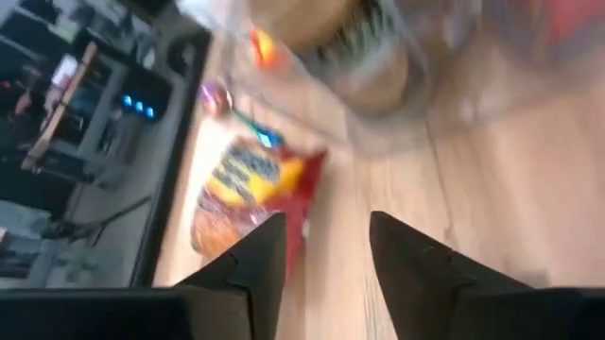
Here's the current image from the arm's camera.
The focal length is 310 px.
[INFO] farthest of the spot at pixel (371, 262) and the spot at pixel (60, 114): The spot at pixel (60, 114)
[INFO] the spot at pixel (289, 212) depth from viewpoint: 19.9 cm
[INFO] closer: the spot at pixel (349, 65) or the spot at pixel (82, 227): The spot at pixel (349, 65)
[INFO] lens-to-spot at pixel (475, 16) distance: 19.6 cm
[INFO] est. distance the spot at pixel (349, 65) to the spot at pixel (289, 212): 9.8 cm
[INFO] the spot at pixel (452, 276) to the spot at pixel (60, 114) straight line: 373.1 cm
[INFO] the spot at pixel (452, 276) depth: 6.2 cm
